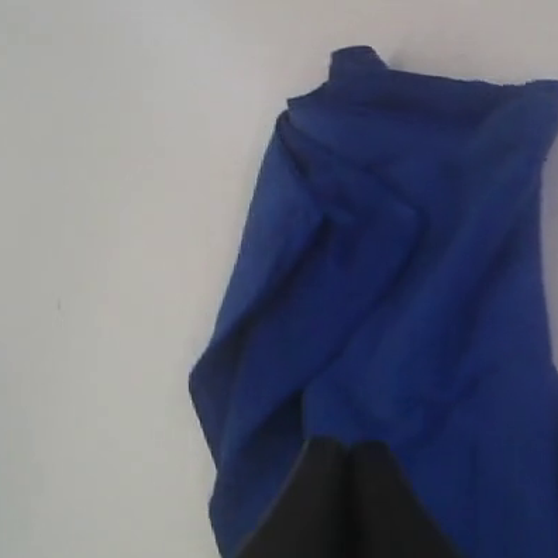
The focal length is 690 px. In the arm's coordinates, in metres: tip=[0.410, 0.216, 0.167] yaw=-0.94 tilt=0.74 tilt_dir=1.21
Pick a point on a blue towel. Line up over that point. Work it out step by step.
Blue towel: pixel (383, 309)
Going straight down, the gripper lands at: (518, 490)
Error right in the image ≈ -0.050 m
Error up in the image ≈ 0.070 m
Image right, in the arm's axes = (cos(yaw), sin(yaw)) = (cos(-0.94), sin(-0.94)) = (0.590, -0.808)
Image up, in the arm's axes = (-sin(yaw), cos(yaw)) = (0.808, 0.590)
Move = error right * image right + error up * image up = -0.050 * (0.590, -0.808) + 0.070 * (0.808, 0.590) = (0.027, 0.082) m
New position = tip + move = (0.410, 0.216) + (0.027, 0.082) = (0.437, 0.298) m
Distance to move = sqrt(0.027^2 + 0.082^2) = 0.086 m
Lined up before the move (within 0.02 m)? 0.086 >= 0.02, so no
